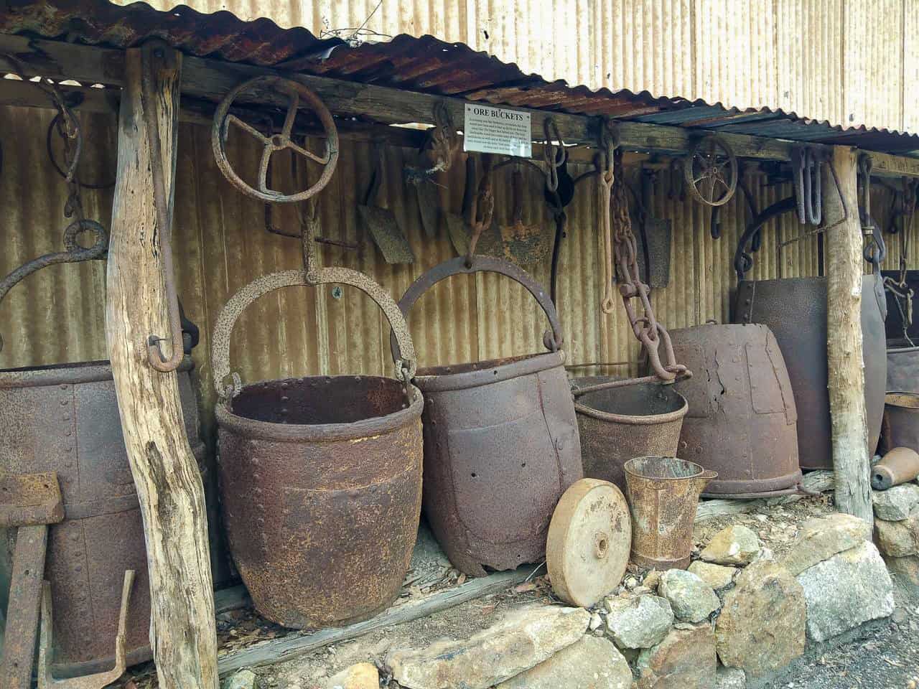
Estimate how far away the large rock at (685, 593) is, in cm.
331.4
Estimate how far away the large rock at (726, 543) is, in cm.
365.4
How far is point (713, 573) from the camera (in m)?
3.537
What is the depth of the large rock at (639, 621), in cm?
315.0
